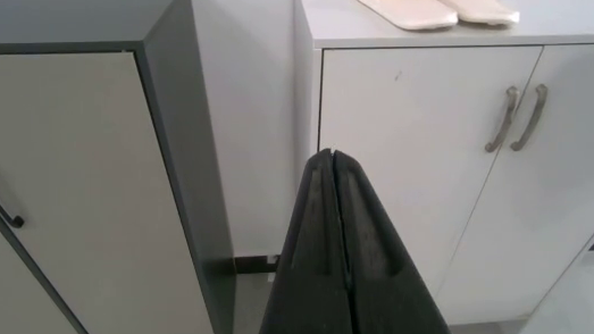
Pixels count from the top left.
Query: Taking 1 m as the threshold, is the point at (487,164) beyond it from the camera? Return a boolean.
Result: False
Query: Do you have the handle in sight? Return a boolean.
Result: True
